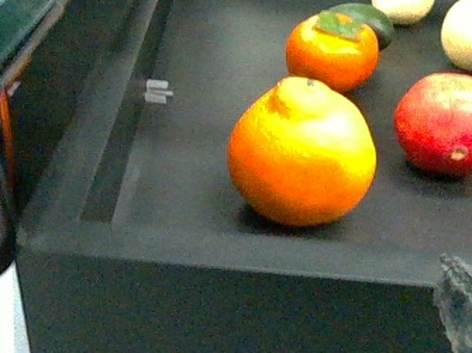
From the viewpoint of this photo, the orange @ (300, 148) is 33 centimeters away.
The real-world width of the orange @ (300, 148) is close to 9 centimeters.
